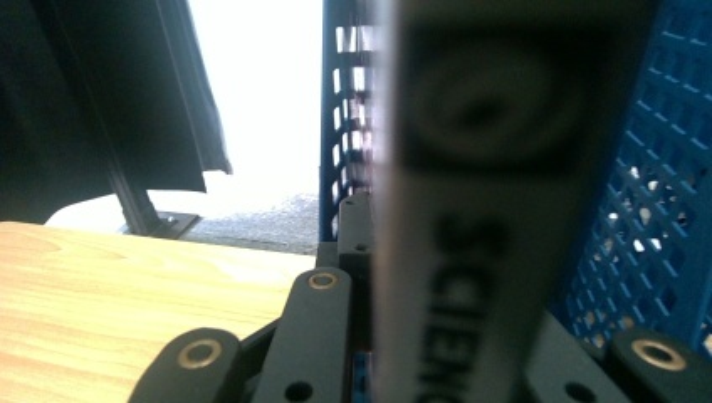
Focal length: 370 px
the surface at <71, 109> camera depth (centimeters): 124.7
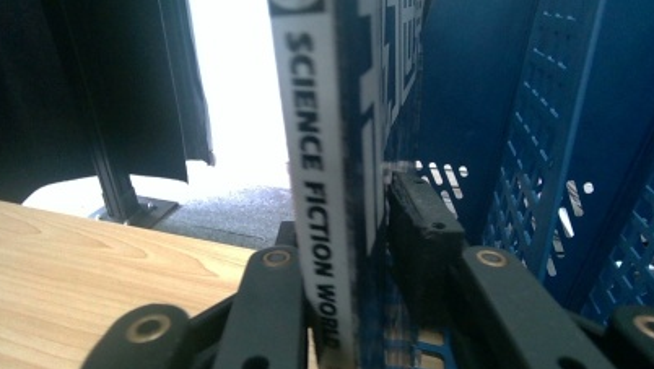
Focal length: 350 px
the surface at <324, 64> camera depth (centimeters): 4.5
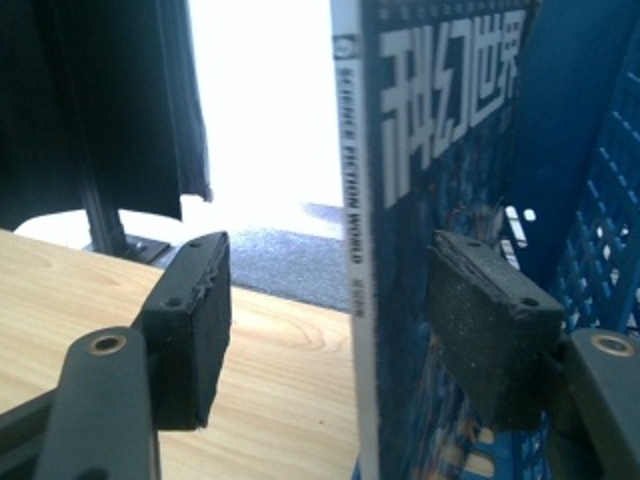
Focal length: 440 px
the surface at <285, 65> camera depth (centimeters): 162.3
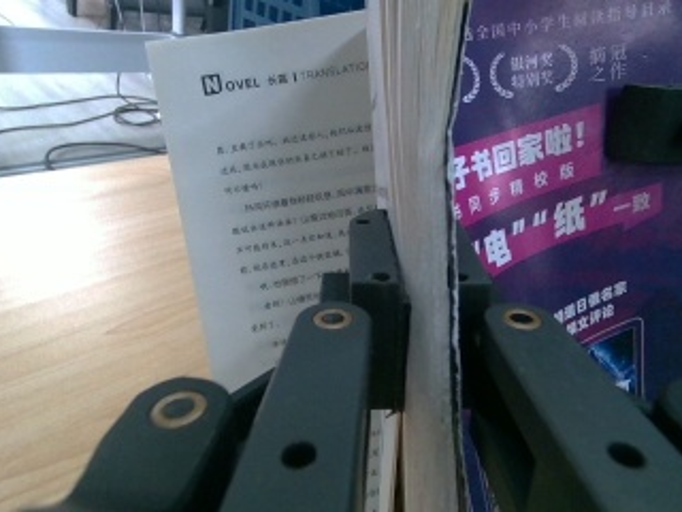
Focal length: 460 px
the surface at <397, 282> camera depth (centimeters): 8.0
